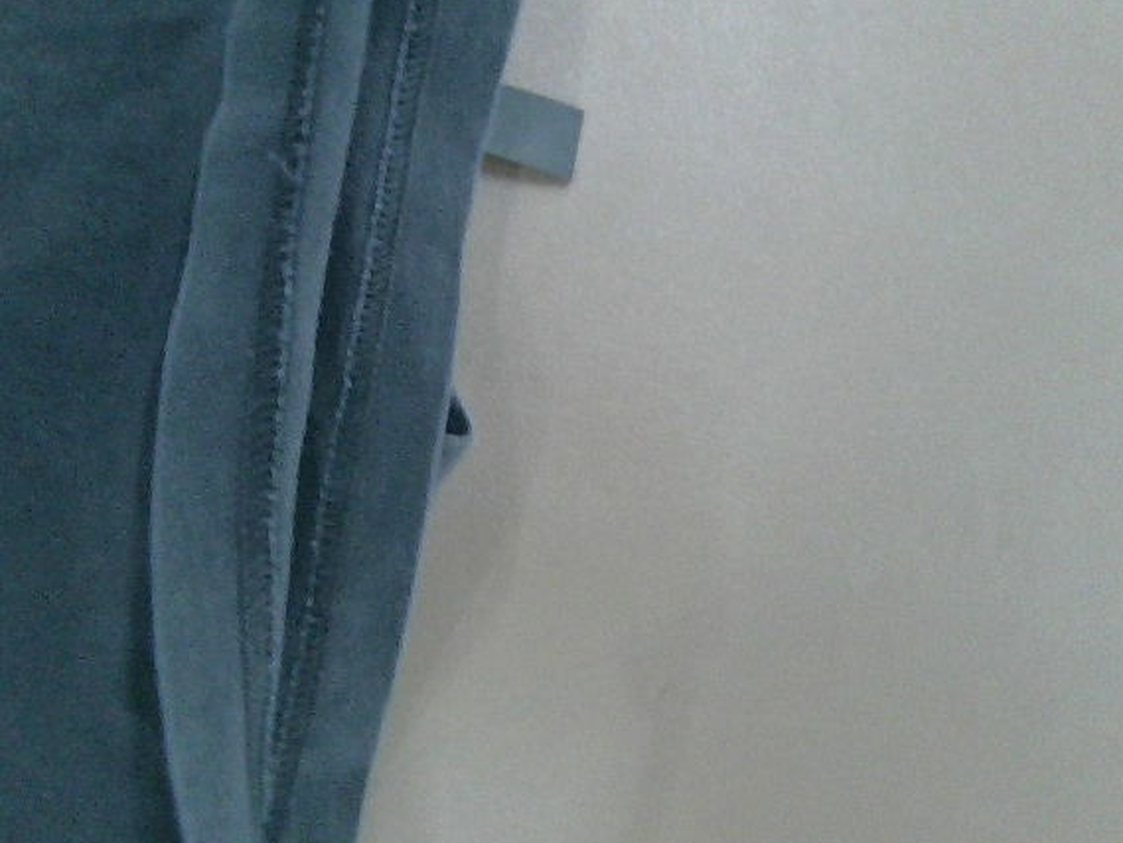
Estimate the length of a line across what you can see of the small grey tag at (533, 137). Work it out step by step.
Physical size ≈ 1.5 cm
Endpoints: (524, 165), (546, 100)
Size in the image = √((546 - 524)² + (165 - 100)²) = 69 px
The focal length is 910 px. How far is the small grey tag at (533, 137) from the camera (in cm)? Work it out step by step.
Distance = focal length · physical size / size in the image = 910 · 1.5 / 69 = 19.8 cm
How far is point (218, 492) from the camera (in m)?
0.175
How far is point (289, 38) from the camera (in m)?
0.177
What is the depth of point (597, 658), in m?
0.198
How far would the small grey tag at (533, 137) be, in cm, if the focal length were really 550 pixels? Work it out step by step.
Distance = focal length · physical size / size in the image = 550 · 1.5 / 69 = 12.0 cm
